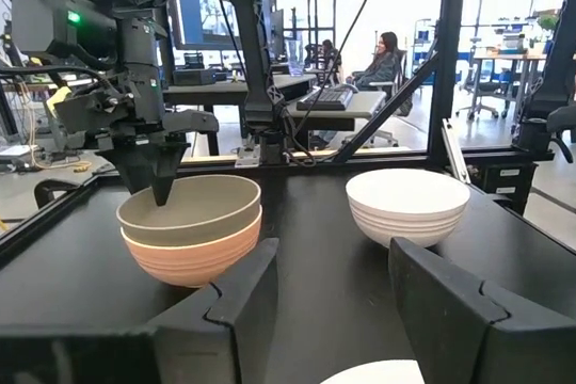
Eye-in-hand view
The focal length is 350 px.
- Say the salmon-orange bowl at (x=187, y=266) is blown leftward. Does it drift toward the middle or the edge of the image?
(1) the middle
(2) the edge
- (2) the edge
- Would the NumPy slice img[:, img.shape[1] // 2:] include the part of the salmon-orange bowl at (x=187, y=266)?
(1) no
(2) yes
- (1) no
